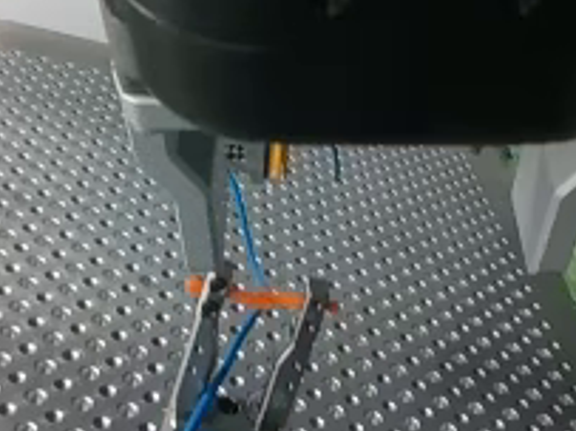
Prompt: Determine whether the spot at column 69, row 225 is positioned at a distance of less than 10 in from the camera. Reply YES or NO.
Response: NO

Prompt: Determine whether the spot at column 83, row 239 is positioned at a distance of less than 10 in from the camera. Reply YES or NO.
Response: NO

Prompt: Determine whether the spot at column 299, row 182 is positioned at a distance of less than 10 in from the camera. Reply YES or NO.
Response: NO

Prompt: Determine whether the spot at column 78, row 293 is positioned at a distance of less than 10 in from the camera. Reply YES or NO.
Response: NO

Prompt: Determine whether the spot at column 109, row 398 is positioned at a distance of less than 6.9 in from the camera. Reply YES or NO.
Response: NO

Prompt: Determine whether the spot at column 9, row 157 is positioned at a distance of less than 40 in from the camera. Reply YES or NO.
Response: YES

